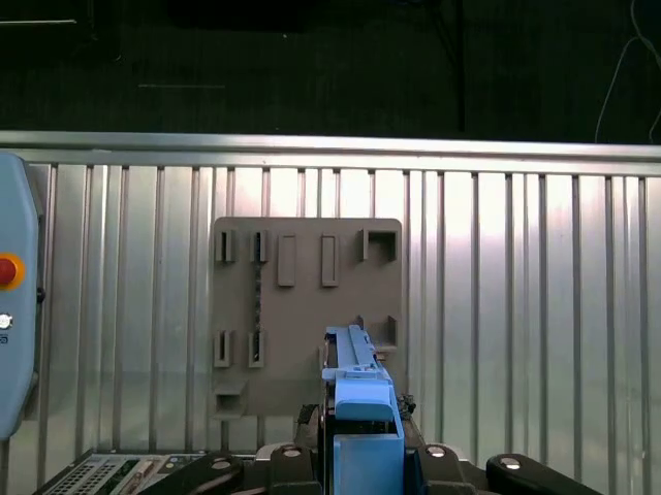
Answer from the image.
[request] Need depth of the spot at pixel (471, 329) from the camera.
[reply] Maybe 46.0 centimeters.
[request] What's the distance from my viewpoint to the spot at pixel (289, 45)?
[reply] The camera is 128.0 centimeters from the spot at pixel (289, 45).
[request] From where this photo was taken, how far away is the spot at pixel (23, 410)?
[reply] It's about 41.7 centimeters away.
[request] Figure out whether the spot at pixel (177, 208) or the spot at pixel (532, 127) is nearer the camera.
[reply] That's the spot at pixel (177, 208).
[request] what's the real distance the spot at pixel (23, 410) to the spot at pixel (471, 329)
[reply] It's about 48.3 centimeters.
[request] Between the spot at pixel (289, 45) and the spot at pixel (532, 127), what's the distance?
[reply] Somewhere around 80.9 centimeters.
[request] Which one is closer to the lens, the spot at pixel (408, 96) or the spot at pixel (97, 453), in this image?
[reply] The nearer one is the spot at pixel (97, 453).
